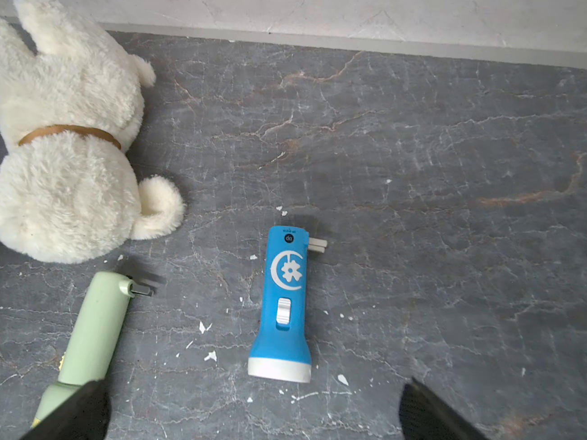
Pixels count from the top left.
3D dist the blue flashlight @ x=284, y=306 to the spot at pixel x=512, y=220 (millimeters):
218
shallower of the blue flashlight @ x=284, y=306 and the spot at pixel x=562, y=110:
blue flashlight @ x=284, y=306
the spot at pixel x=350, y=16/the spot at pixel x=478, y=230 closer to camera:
spot at pixel x=478, y=230
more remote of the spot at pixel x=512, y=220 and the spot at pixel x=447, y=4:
spot at pixel x=447, y=4
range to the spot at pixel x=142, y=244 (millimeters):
292
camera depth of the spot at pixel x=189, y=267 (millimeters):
283
